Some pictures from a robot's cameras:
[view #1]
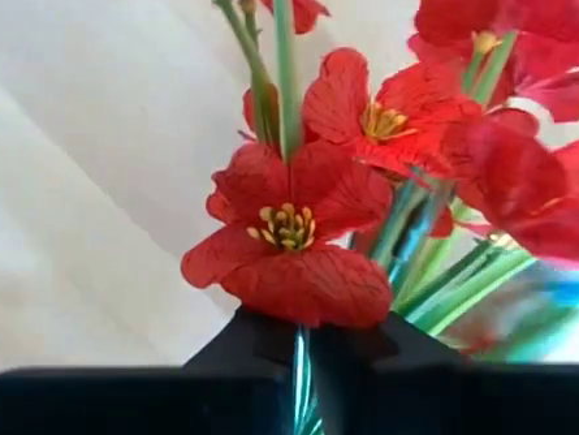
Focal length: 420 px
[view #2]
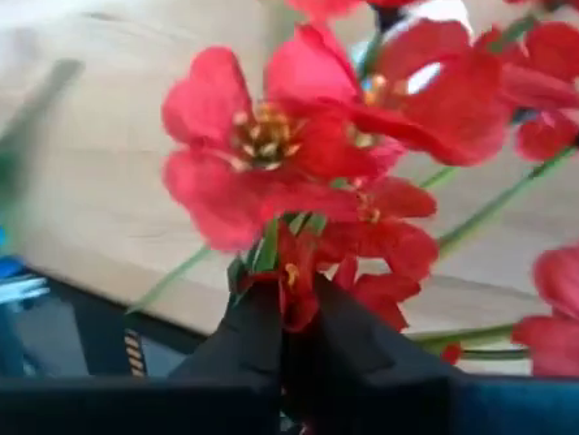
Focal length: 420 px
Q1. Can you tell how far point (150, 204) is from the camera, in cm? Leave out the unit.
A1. 33

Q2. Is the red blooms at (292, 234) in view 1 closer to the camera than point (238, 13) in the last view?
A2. Yes.

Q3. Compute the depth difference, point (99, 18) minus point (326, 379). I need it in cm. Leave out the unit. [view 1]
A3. 14

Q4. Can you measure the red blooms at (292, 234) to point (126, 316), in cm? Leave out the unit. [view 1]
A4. 21

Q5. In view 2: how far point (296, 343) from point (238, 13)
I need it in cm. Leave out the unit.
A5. 20

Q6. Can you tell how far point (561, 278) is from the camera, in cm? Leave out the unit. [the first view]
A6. 27

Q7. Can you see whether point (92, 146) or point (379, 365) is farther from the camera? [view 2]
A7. point (92, 146)

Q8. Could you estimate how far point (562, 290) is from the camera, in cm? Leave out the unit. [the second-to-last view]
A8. 27

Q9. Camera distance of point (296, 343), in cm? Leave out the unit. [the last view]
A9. 8

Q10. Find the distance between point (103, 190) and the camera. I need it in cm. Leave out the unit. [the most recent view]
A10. 36

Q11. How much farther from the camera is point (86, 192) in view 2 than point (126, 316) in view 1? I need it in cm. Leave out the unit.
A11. 12

